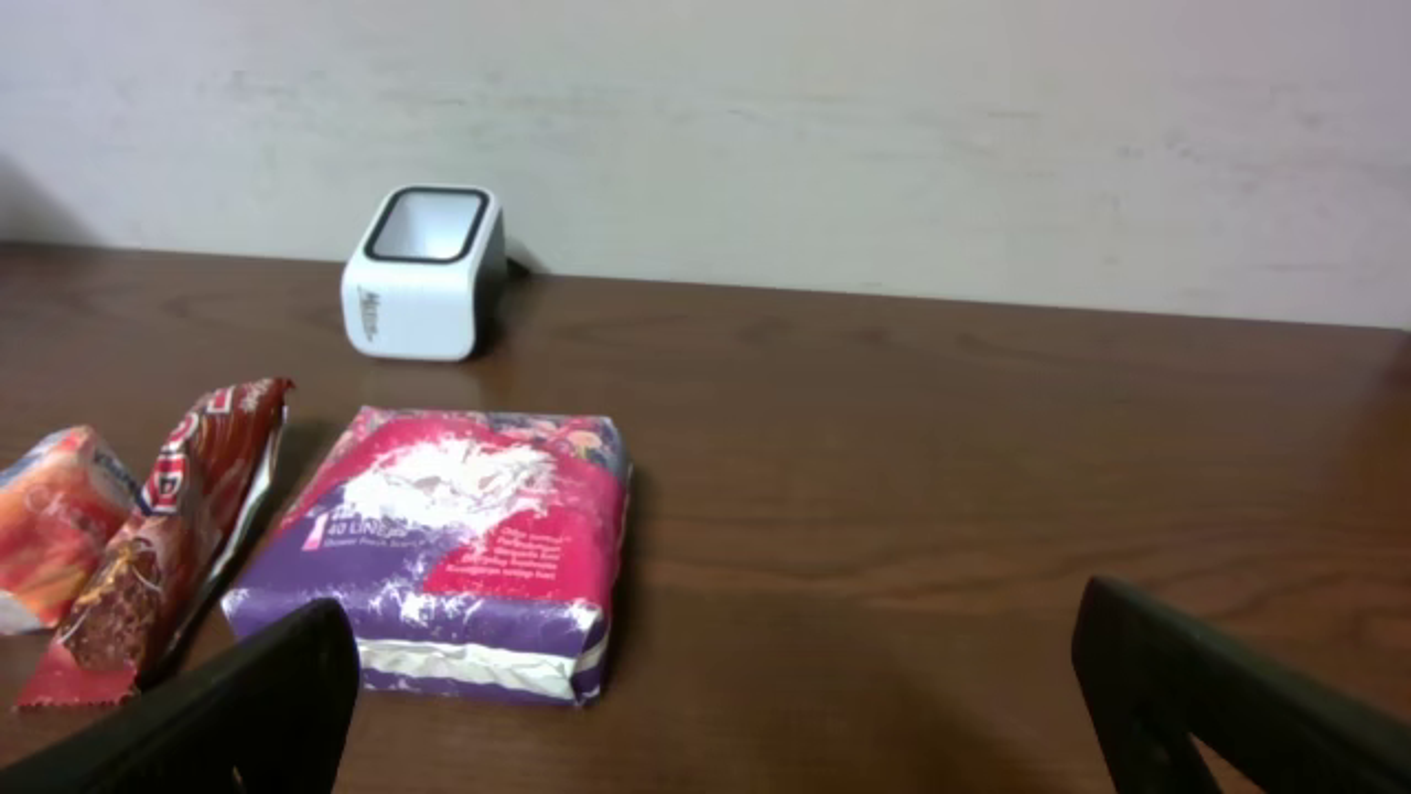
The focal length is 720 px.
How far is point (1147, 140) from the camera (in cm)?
51.4
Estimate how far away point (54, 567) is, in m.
0.27
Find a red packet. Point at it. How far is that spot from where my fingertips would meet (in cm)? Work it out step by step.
Where the fingertips would meet: at (697, 657), depth ≈ 9.5 cm
Red packet: at (111, 642), depth ≈ 25.4 cm
Forward = object depth − fingertip depth = 25.4 − 9.5 = 15.9 cm
Right of the fingertips ≈ -21.1 cm
Down from the fingertips ≈ 5.4 cm
Total distance = √(forward² + right² + down²) = √(15.9² + (-21.1)² + 5.4²) = 27.0 cm
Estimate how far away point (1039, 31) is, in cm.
48.0
